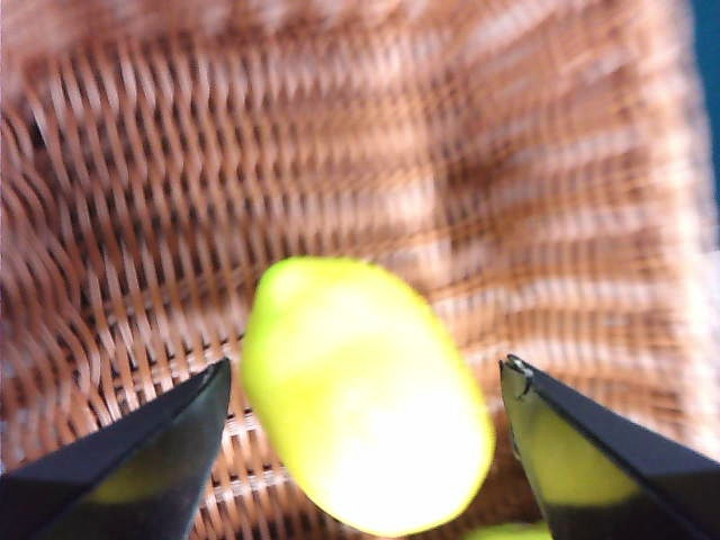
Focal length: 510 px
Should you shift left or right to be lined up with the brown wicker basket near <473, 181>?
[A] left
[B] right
B
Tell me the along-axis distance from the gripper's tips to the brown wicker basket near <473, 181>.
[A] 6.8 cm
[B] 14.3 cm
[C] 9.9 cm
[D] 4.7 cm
A
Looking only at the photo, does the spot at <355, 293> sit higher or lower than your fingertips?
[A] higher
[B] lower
A
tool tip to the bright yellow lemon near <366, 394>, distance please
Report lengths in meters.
0.012 m
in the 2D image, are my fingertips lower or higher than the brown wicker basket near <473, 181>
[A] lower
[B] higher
A
